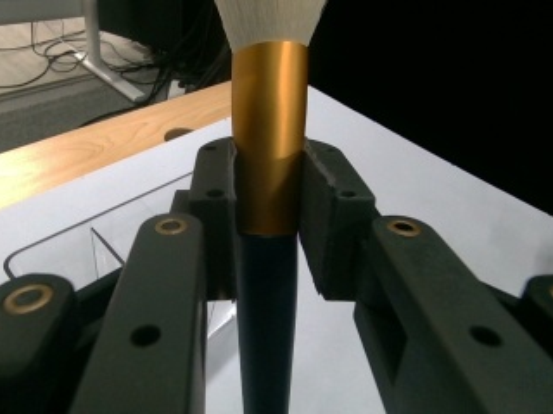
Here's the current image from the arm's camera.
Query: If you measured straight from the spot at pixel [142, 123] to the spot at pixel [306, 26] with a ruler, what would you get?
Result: approx. 41.0 cm
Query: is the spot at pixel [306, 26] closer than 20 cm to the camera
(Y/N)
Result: Y
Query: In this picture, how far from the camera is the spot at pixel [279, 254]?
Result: approx. 10.9 cm
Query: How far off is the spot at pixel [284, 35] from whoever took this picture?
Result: approx. 10.0 cm
